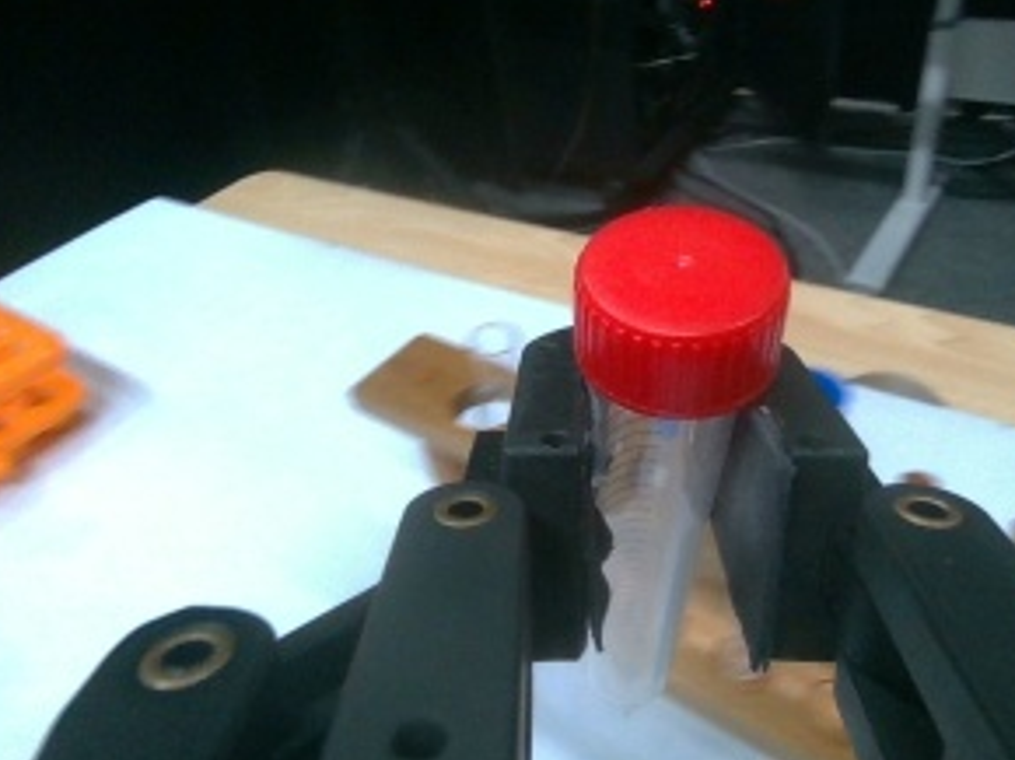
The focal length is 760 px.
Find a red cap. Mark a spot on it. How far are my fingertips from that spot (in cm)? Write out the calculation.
Where the fingertips would meet: at (636, 397), depth ≈ 11.2 cm
Red cap: at (684, 271), depth ≈ 6.9 cm
Ahead = object depth - fingertip depth = 6.9 - 11.2 = -4.3 cm
Right of the fingertips ≈ 0.1 cm
Down from the fingertips ≈ -1.4 cm
Distance = sqrt(ahead^2 + right^2 + down^2) = sqrt((-4.3)^2 + 0.1^2 + (-1.4)^2) = 4.5 cm
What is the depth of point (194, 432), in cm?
36.9
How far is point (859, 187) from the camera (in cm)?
176.5
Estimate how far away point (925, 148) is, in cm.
153.6
